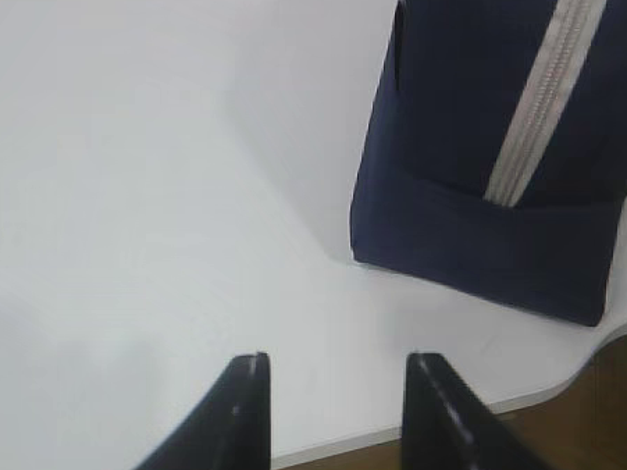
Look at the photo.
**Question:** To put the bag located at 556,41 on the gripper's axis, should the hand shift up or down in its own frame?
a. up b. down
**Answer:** a. up

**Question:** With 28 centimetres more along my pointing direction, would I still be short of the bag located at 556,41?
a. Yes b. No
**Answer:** b. No

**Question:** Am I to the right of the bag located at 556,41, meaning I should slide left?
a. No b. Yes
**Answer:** a. No

